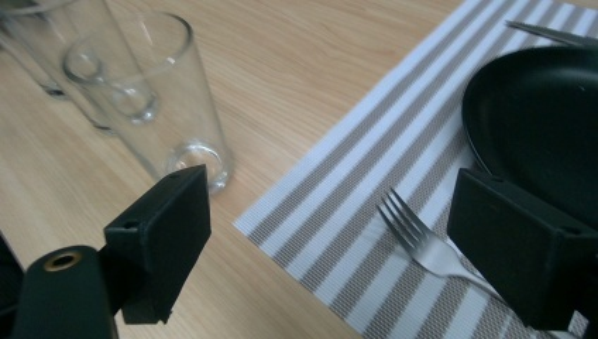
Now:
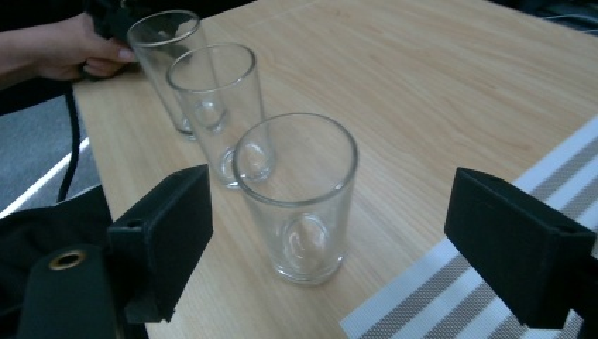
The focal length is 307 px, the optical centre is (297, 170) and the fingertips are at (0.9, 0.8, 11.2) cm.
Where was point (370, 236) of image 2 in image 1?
[257, 147]
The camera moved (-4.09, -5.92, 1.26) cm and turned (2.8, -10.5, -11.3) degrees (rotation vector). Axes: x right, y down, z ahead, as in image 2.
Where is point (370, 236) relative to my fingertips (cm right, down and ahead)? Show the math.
In image 1: (257, 147)
Lens distortion: small
Corrected for the turn = (257, 147) rotated by (-2.8, 10.5, 11.3) degrees = (317, 160)
Disparity in y = 160 - 236 = -76 px
Pixels from centre = 160 - 170 = -10 px
Depth = (focal length * move down - pixels from centre * move ahead) / disparity = (307 * (-5.92) - (-10) * 1.26) / (-76) = (-1817.44 - (-12.6)) / (-76) = -1804.84 / (-76) = 23.7 cm
Right of the camera = (x - centre x) * depth / focal length = (370 - 297) * 23.7 / 307 = 5.6 cm
Down from the camera = (y - centre y) * depth / focal length = (236 - 170) * 23.7 / 307 = 5.1 cm
Offset = (right, down, depth) - fingertips = (5.6, 5.1, 23.7) - (0.9, 0.8, 11.2) = (4.7, 4.3, 12.5) cm
Would closing now pinch that exact spot? no
